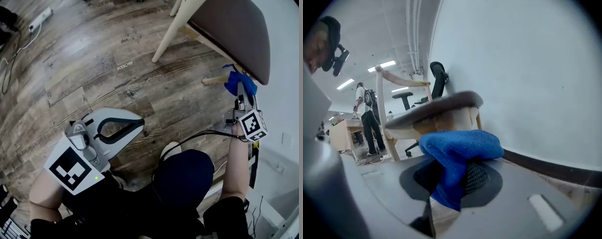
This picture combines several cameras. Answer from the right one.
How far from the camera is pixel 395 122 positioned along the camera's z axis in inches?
7.08

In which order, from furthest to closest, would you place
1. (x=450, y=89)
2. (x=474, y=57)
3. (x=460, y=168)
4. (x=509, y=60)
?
1. (x=450, y=89)
2. (x=474, y=57)
3. (x=509, y=60)
4. (x=460, y=168)

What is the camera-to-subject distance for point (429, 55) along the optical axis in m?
1.869

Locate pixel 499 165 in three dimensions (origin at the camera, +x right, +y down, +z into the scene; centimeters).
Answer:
(5.0, 4.9, 6.3)

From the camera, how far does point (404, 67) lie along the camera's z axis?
118.74 inches

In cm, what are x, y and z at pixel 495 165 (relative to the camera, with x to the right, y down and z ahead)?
(4.6, 4.9, 6.5)

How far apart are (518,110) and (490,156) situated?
15.34 inches

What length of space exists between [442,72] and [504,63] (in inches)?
29.48

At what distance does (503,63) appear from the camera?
0.979 feet

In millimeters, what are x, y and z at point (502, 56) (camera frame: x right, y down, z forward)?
(278, -347, 280)

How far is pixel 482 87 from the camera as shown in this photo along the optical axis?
0.501m

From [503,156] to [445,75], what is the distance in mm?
1125

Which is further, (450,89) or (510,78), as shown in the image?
(450,89)

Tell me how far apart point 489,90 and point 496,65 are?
164mm

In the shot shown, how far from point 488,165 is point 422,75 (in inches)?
187.91

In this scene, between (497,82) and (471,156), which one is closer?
(471,156)

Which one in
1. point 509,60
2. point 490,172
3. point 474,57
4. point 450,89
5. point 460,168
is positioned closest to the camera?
point 490,172

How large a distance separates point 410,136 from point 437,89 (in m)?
0.798

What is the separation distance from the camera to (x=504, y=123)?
40.7 centimetres

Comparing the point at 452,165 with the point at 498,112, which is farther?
the point at 498,112

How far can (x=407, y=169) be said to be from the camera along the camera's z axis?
5.3 cm

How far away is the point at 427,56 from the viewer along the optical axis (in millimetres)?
2078

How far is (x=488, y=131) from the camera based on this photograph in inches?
21.94
